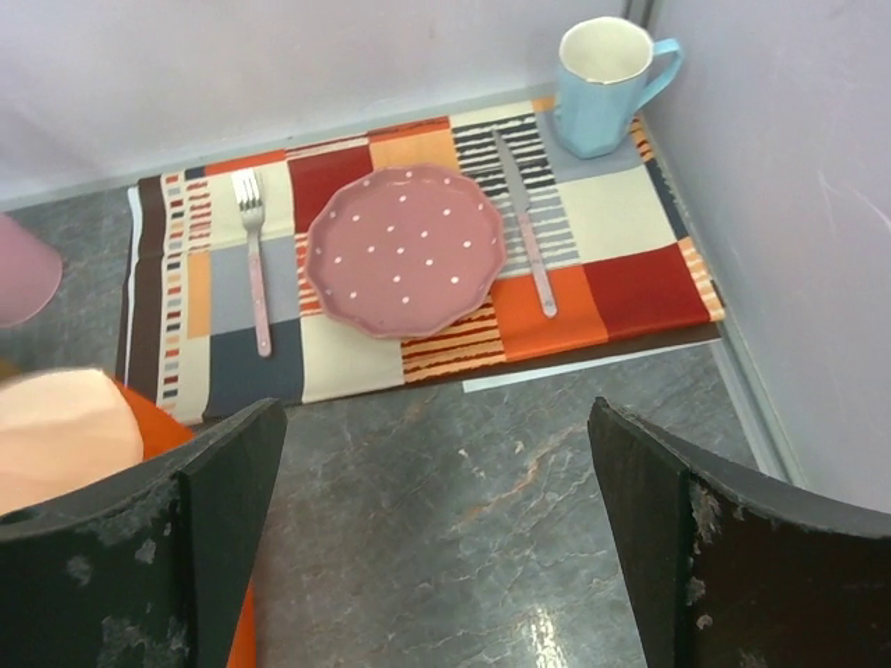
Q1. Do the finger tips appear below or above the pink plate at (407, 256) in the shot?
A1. The finger tips appear below the pink plate at (407, 256) in the shot.

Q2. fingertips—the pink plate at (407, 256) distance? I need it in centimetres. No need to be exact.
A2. Around 40cm, I'd say.

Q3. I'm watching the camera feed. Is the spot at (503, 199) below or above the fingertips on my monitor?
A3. The spot at (503, 199) appears above the fingertips in the photo.

